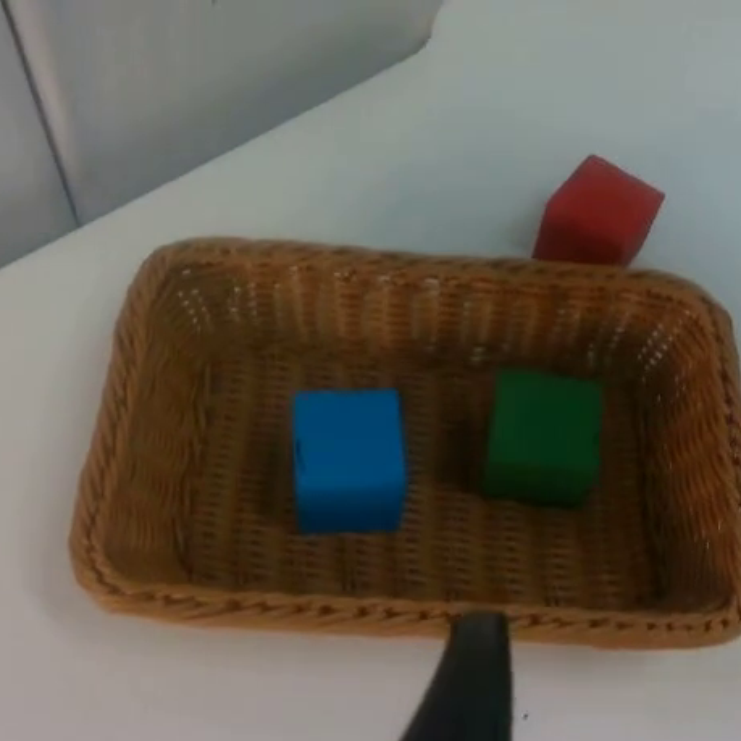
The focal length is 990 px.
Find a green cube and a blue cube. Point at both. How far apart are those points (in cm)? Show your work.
Green cube: at (546, 418), depth ≈ 45.5 cm
Blue cube: at (349, 447), depth ≈ 43.7 cm
Offset in the image plane ≈ 9.0 cm
Depth offset = 45.5 − 43.7 = 1.8 cm
Straight-line distance = √(offset in the image plane² + depth offset²) = √(9.0² + 1.8²) = 9.2 cm
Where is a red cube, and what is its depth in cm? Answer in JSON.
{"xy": [601, 217], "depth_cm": 53.9}
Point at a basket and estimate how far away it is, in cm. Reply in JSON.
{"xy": [231, 323], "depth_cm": 50.8}
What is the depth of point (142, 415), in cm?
44.6
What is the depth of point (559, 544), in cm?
48.1
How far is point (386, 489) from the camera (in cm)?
43.2
